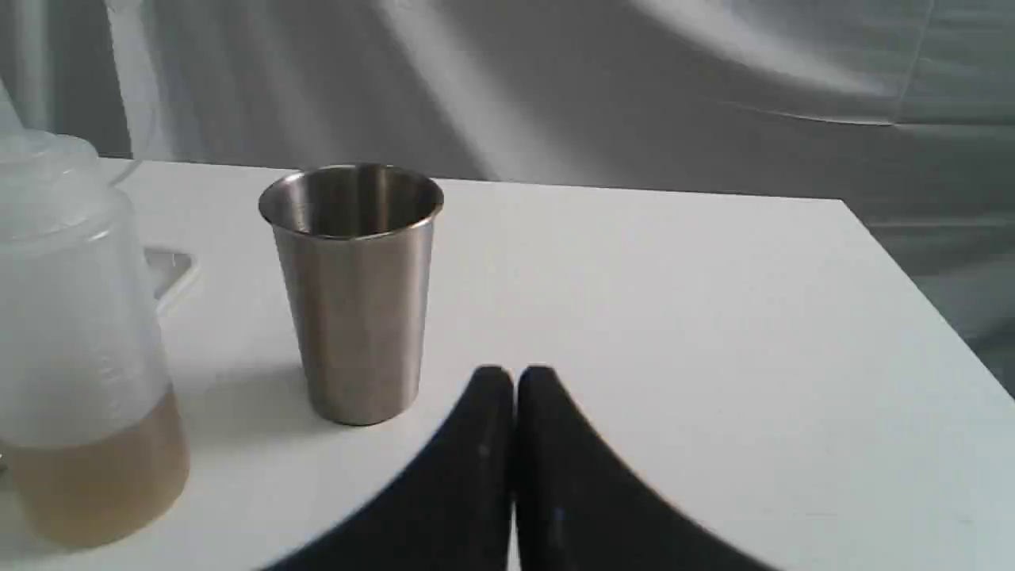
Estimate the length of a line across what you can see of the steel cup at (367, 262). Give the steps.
Real span ~ 13.9 cm
Edge pixels: (341, 165), (406, 408)
Span in the image = sqrt((406 - 341)**2 + (408 - 165)**2) = 252 px
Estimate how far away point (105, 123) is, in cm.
99.1
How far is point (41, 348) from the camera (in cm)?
26.5
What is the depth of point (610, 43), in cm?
92.1
